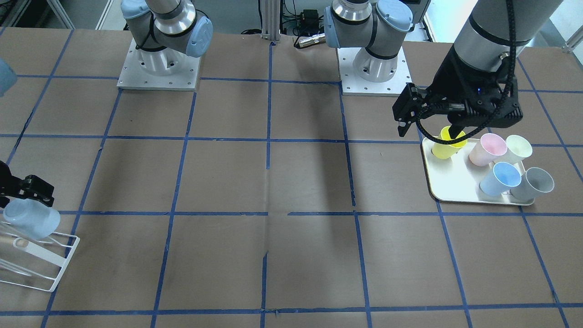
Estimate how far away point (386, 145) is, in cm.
98.5
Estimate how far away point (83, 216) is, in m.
0.825
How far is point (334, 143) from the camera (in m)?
0.979
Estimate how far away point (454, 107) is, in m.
0.385
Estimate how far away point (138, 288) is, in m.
0.745
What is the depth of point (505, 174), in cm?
88.3
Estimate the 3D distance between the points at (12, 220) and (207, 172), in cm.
42.8
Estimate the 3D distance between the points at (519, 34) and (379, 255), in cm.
59.3
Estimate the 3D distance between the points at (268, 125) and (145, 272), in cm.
52.8
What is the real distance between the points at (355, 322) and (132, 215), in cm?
61.7
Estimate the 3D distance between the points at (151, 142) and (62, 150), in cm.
25.1
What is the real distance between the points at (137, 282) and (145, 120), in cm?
48.7
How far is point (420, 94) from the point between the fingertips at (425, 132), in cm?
10.7
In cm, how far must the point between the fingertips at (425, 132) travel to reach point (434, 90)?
11.4
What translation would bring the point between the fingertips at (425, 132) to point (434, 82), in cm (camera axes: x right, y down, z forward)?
-2.9, -6.3, -9.9
